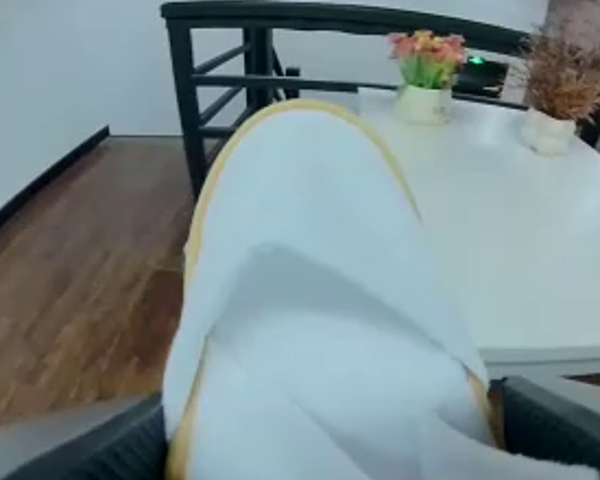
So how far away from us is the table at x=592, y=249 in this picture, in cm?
about 35.7 cm
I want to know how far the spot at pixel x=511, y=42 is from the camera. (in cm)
about 79.5 cm
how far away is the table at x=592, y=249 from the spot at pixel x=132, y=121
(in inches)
about 137.5 in
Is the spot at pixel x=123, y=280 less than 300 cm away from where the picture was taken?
yes
